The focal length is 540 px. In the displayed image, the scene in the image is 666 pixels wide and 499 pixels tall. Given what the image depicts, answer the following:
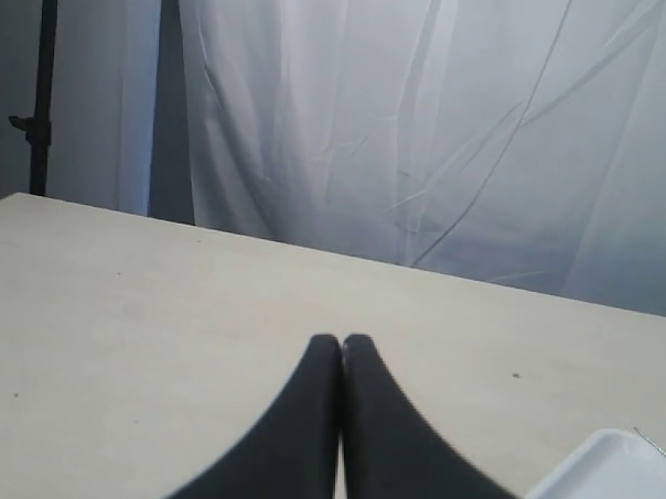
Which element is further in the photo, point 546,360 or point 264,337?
point 546,360

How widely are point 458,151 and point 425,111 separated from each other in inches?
3.06

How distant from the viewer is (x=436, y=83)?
0.770 meters

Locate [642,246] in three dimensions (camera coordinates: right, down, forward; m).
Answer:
(0.465, -0.005, 0.822)

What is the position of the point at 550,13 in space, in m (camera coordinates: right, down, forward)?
(0.289, -0.314, 0.714)

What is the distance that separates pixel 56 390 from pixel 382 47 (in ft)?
1.950

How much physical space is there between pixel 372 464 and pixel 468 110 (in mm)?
768

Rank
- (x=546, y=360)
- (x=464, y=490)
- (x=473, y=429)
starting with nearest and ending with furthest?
(x=464, y=490) < (x=473, y=429) < (x=546, y=360)

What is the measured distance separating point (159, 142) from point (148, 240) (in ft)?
1.327

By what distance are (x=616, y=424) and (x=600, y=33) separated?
50.9 cm

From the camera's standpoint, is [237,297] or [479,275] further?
[479,275]

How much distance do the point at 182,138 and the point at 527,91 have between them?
0.588 meters

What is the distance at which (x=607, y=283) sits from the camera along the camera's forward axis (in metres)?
0.855

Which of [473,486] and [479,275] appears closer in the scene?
[473,486]

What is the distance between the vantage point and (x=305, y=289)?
24.27 inches

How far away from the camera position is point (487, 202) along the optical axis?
0.828 metres

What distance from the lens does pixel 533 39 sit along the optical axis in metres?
0.730

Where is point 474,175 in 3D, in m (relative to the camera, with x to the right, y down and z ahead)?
(0.214, -0.112, 0.815)

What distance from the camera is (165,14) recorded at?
2.957ft

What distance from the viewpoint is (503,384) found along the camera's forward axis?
51.6cm

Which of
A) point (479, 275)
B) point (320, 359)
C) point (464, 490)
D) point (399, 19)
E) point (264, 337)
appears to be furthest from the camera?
point (479, 275)

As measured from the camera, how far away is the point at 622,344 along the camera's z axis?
2.064 ft

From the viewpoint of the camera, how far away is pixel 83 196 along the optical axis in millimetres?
1035
